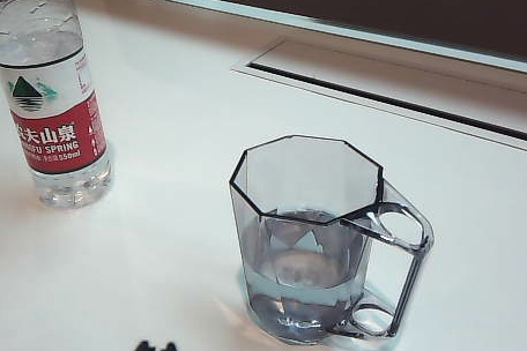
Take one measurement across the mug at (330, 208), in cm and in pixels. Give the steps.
Actual size ≈ 11.6 cm
Opposite edges: (320, 138), (351, 336)
Size in the image = √((351 − 320)² + (336 − 138)²) = 200 px
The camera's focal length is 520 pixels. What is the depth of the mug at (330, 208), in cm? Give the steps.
Distance from the camera = focal length × actual size ÷ size in the image = 520 × 11.6 ÷ 200 = 30.2 cm
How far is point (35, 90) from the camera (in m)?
0.367
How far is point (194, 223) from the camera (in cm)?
40.9
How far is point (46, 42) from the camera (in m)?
0.354
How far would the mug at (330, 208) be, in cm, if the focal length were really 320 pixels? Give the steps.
Distance from the camera = focal length × actual size ÷ size in the image = 320 × 11.6 ÷ 200 = 18.6 cm
